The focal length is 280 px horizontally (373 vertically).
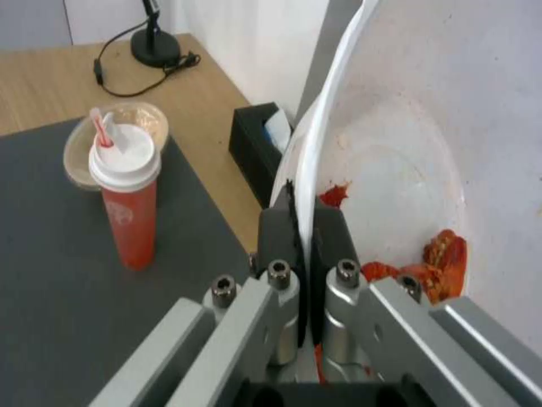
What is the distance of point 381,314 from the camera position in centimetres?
7.4

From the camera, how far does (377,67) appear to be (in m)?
0.176

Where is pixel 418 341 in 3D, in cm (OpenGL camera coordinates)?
(3.4, -2.4, -6.4)

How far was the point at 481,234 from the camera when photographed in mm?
209

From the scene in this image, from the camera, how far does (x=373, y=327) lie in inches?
3.05

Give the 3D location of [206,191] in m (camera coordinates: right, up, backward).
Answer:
(-0.151, 0.019, -0.636)

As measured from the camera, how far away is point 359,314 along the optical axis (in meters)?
0.083

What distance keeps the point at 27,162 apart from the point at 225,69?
588 millimetres

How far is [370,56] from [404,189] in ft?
0.271

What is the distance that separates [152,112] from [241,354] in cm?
64.2

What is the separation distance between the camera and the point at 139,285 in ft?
1.583

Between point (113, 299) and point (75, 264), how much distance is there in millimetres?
85

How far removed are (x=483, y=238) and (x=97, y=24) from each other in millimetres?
1400

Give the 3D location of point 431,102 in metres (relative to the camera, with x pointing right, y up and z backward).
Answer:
(0.115, 0.054, -0.196)

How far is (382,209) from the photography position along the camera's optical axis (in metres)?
0.206

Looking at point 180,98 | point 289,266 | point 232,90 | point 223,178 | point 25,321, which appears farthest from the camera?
point 232,90

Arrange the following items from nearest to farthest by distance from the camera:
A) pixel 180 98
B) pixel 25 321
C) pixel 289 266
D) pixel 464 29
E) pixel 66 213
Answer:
1. pixel 289 266
2. pixel 464 29
3. pixel 25 321
4. pixel 66 213
5. pixel 180 98

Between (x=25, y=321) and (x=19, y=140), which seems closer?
(x=25, y=321)

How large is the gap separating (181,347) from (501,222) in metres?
0.234

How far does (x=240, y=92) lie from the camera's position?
897 mm

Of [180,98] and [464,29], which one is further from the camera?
[180,98]

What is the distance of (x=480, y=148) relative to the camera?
200 millimetres

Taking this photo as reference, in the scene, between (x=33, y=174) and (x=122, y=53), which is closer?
(x=33, y=174)
